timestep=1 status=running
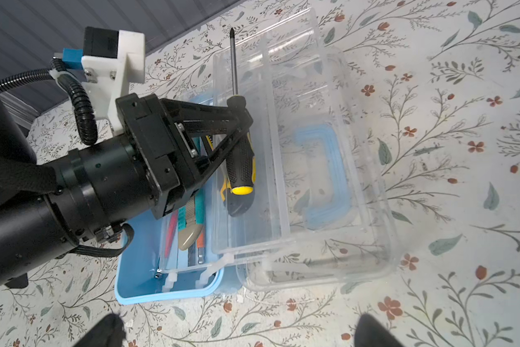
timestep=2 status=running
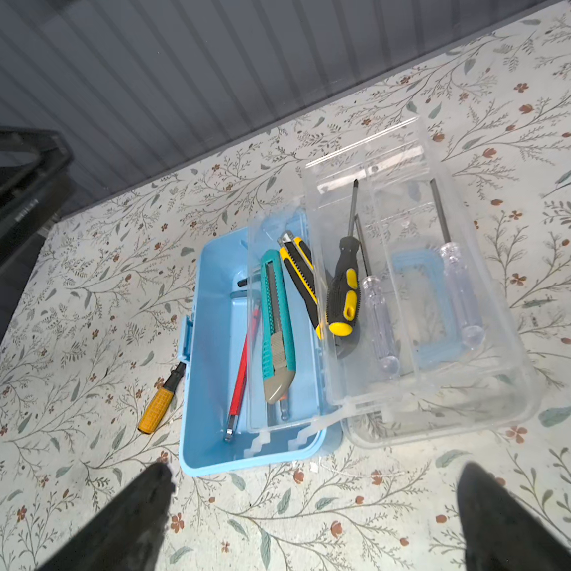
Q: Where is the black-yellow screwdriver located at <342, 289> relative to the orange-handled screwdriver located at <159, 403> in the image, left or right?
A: right
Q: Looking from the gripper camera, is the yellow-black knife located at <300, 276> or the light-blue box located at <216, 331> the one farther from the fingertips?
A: the light-blue box
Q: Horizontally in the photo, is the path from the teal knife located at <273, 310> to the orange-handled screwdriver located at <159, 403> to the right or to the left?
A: left
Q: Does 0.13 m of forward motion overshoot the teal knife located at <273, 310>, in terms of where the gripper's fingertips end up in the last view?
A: no
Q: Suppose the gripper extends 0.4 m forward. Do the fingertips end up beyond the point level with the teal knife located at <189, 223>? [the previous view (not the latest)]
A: yes
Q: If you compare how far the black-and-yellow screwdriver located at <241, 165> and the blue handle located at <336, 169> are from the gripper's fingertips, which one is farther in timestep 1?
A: the blue handle
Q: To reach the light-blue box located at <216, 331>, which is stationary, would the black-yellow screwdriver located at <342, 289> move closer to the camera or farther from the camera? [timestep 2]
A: farther
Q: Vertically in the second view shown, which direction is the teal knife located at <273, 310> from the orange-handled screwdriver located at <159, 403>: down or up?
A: up
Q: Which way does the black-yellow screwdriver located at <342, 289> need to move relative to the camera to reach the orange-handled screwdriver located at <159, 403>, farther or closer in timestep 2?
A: farther
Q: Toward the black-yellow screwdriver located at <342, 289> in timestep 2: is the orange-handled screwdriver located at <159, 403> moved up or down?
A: up
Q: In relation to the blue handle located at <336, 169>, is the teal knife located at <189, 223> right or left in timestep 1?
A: left
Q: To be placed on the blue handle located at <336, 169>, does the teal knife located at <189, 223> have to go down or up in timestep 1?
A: up
